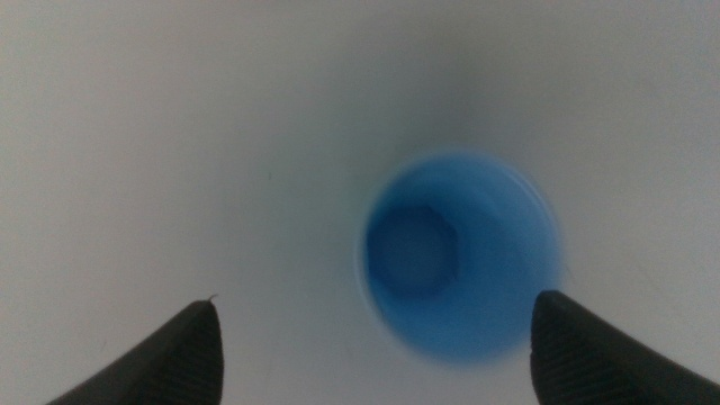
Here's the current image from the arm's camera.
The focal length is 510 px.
Is the cup at (461, 270) on the gripper's line, within 40 mm? Answer yes or no. Answer: No.
Let me know the depth of the cup at (461, 270). Answer: 244 mm.
